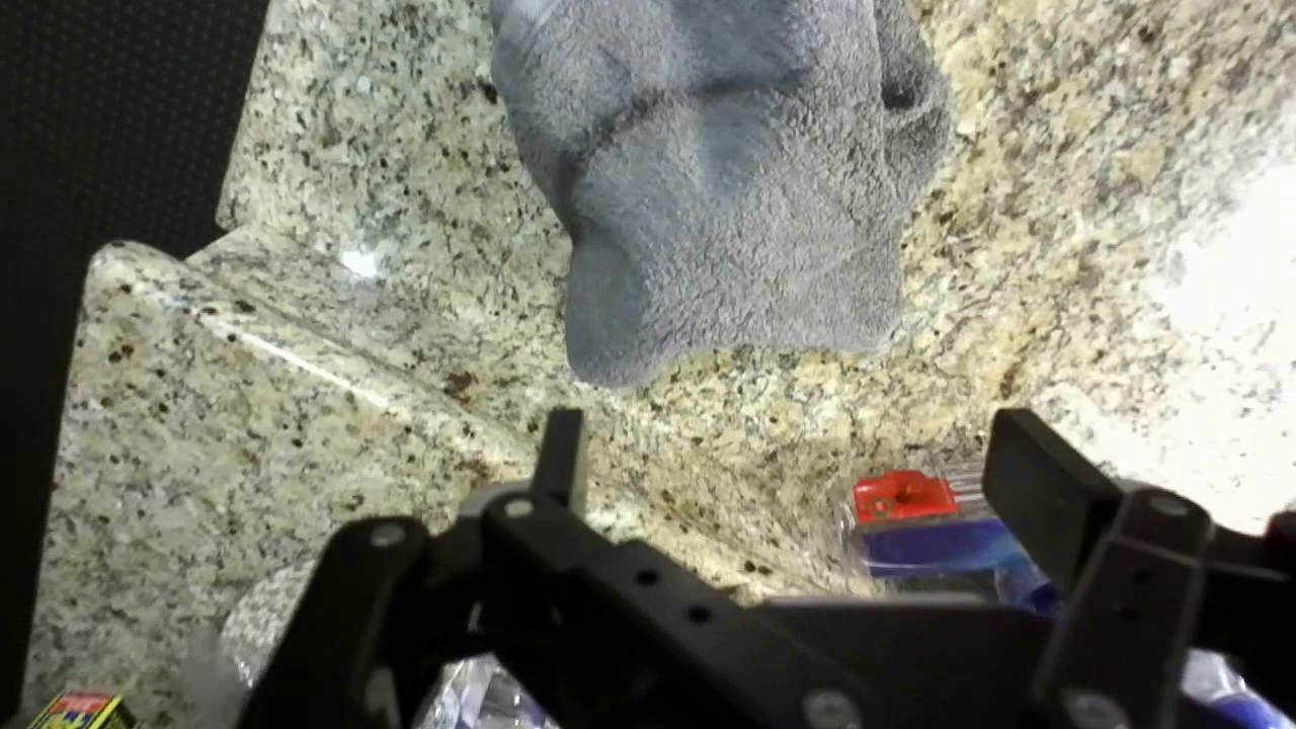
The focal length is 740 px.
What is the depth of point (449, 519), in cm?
44.9
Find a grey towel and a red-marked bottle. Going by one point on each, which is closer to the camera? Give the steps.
Grey towel: pixel (749, 233), depth ≈ 32.8 cm
Red-marked bottle: pixel (943, 547), depth ≈ 48.8 cm
Compare the depths: 32.8 < 48.8
Answer: grey towel
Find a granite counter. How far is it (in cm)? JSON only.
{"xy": [1073, 253], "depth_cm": 44.7}
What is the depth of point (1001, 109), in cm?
41.0
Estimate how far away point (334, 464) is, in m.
0.436
